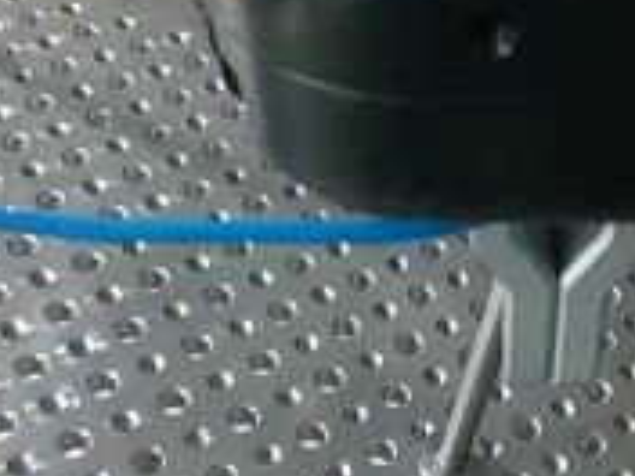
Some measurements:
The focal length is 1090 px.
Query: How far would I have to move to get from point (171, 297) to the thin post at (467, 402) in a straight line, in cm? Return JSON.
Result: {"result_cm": 10.5}
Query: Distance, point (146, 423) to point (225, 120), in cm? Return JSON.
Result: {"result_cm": 12.4}
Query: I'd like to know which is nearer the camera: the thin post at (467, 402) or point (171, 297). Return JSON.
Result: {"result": "thin post at (467, 402)"}
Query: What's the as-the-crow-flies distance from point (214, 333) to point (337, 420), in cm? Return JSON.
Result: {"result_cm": 4.6}
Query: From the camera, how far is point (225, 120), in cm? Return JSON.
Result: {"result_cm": 39.0}
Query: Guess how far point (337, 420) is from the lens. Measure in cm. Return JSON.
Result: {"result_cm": 31.3}
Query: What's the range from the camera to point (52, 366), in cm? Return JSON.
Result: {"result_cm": 31.8}
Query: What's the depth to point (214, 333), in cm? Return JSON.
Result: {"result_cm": 33.0}
